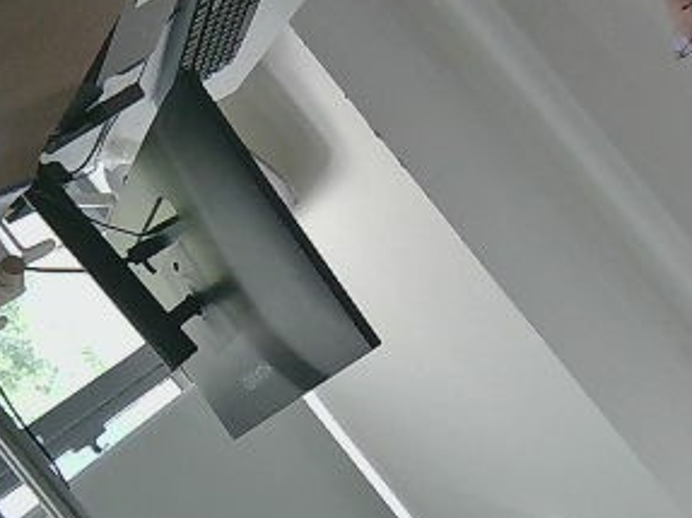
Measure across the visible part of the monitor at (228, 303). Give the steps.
Real size ≈ 31.1 cm
Edge pixels: (132, 164), (293, 398)
Size in pixels = √((293 − 132)² + (398 − 164)²) = 284 px
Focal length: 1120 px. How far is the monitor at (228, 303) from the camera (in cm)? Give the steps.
Depth = focal length × real size ÷ size in pixels = 1120 × 31.1 ÷ 284 = 122.6 cm
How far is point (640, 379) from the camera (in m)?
2.452
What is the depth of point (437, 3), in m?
2.515
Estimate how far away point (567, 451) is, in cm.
251.5
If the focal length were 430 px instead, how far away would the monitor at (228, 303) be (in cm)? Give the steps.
Depth = focal length × real size ÷ size in pixels = 430 × 31.1 ÷ 284 = 47.1 cm
